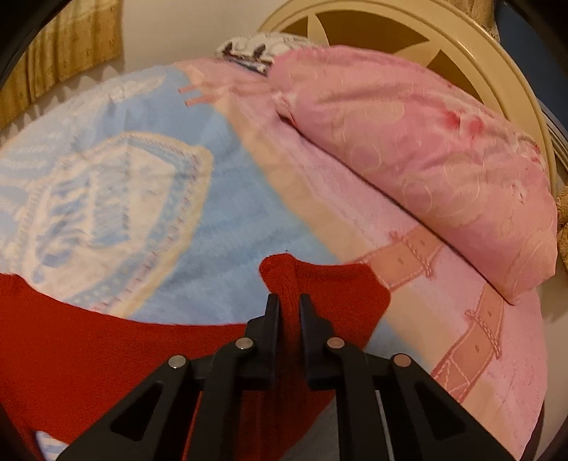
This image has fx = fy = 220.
Question: Estimate the camera's range to the pink pillow at [426, 160]. [inches]
Answer: 8

Question: Depth of point [206, 151] from the viewer, in inches?
Answer: 10

Question: Which one's further back, point [375, 306] or point [140, 148]?
Answer: point [140, 148]

